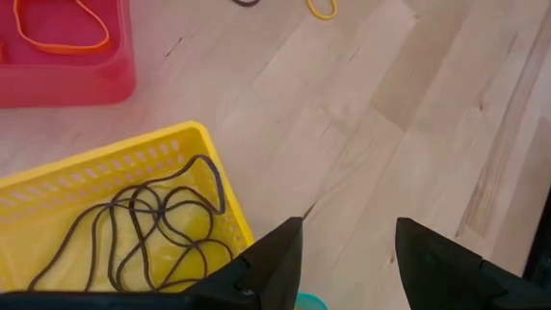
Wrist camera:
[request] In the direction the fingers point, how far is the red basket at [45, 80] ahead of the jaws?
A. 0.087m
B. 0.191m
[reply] A.
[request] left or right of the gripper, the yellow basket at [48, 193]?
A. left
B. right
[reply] A.
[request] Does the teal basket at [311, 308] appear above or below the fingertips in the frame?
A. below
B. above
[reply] A.
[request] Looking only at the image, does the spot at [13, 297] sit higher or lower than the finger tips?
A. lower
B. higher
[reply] A.
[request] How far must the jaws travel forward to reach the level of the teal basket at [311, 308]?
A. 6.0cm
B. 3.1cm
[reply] A.
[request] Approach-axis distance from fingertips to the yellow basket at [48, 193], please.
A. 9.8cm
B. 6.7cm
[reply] B.
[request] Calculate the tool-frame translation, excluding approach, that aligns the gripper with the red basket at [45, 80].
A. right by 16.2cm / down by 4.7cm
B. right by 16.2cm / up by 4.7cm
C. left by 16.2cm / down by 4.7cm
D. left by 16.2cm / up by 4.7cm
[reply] D.
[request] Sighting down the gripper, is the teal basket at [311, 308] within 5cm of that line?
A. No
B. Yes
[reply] A.
